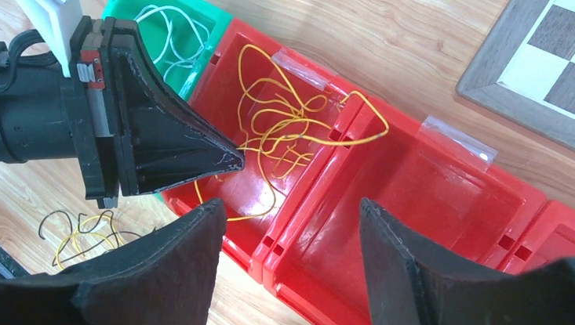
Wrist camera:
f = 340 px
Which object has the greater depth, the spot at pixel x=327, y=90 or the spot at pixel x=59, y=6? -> The spot at pixel x=327, y=90.
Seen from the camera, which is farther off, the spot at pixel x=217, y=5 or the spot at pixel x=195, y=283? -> The spot at pixel x=217, y=5.
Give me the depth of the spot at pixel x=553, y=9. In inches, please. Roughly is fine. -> Approx. 9 inches.
